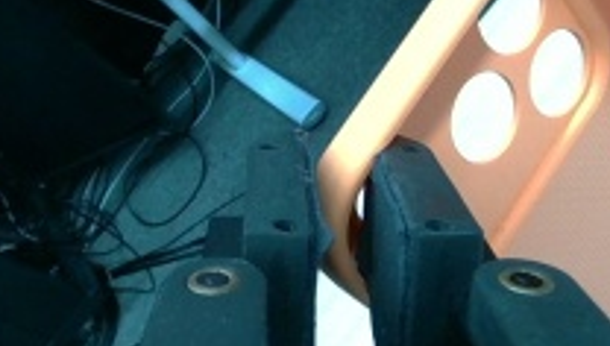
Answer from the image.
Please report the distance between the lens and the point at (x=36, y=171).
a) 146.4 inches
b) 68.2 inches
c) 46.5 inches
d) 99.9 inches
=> b
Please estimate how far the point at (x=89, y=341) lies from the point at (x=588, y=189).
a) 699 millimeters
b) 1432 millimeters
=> b
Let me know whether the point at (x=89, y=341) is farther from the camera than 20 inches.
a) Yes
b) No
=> a
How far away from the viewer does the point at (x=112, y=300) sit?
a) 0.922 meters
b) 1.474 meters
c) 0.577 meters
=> b
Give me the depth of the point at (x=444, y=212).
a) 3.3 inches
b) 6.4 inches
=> a
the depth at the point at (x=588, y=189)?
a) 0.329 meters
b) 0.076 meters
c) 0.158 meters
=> c
